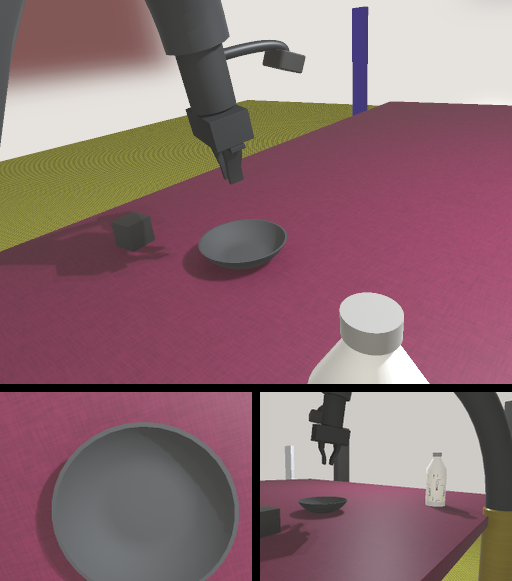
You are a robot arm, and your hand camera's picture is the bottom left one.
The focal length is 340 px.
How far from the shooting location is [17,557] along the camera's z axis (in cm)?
29.8

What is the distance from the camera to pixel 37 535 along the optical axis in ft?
0.96

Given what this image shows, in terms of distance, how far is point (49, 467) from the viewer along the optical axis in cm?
27.6

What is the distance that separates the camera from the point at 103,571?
0.884 ft

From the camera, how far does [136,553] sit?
0.28 m

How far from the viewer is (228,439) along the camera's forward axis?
257mm

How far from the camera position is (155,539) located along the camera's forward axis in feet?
0.91

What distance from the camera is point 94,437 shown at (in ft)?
0.77

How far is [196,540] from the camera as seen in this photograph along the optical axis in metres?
0.27
